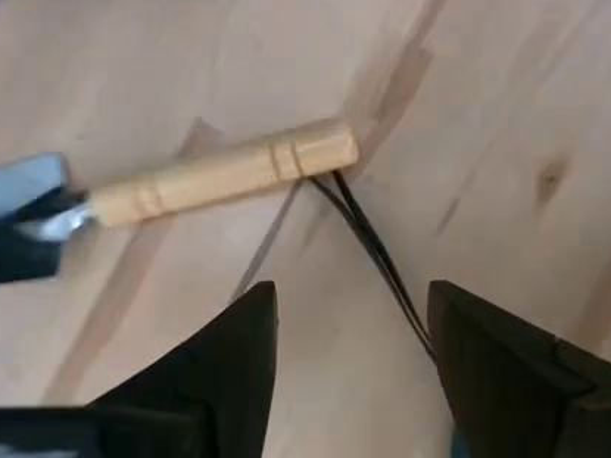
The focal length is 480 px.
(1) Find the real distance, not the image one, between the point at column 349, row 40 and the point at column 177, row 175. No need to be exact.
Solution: 3 inches
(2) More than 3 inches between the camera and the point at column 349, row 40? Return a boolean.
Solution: True
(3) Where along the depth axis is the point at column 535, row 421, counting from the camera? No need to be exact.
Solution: 3 inches
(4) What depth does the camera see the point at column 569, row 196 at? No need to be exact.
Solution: 7 inches
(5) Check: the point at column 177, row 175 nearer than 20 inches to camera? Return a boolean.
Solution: True
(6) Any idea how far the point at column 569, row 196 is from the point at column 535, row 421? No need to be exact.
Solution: 5 inches
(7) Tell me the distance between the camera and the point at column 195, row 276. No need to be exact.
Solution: 7 inches
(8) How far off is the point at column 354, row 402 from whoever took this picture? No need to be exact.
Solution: 7 inches
